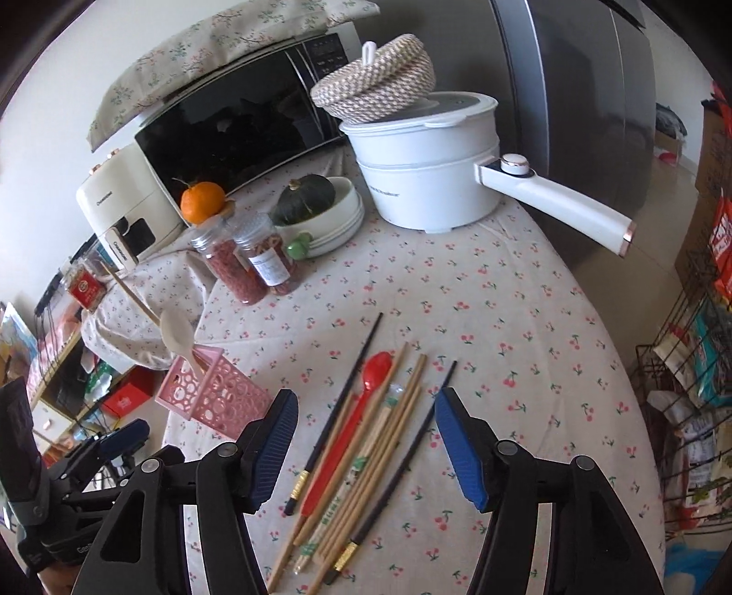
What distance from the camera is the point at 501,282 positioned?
0.314m

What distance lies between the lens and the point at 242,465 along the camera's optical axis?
69 millimetres

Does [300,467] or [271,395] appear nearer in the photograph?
[300,467]

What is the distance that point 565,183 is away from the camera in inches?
15.40

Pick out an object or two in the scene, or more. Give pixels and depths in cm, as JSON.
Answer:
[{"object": "long handle", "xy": [558, 206], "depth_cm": 23.3}, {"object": "white spoon", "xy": [176, 336], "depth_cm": 23.8}, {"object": "pink lattice basket", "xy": [219, 402], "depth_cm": 23.7}, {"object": "red spoon", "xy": [361, 412], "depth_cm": 26.8}]

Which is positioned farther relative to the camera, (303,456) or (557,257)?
(557,257)

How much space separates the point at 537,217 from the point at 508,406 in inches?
15.88

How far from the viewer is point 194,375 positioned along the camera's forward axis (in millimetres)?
273

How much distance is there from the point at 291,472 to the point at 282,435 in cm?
19.4

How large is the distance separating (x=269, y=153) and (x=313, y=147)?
9.3 centimetres

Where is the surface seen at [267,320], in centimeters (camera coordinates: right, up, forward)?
(-14.7, 0.2, 39.3)

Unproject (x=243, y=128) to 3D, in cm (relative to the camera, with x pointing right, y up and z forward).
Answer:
(-24.1, 37.4, 41.3)

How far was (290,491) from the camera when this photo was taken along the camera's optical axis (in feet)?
0.770

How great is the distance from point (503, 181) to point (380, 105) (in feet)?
0.567

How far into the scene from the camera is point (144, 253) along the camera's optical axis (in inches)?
19.86

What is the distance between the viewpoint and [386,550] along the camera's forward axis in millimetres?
178

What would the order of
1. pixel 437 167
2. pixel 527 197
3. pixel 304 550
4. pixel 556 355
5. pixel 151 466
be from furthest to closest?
pixel 437 167, pixel 527 197, pixel 556 355, pixel 304 550, pixel 151 466

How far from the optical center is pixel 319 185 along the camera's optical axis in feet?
1.321
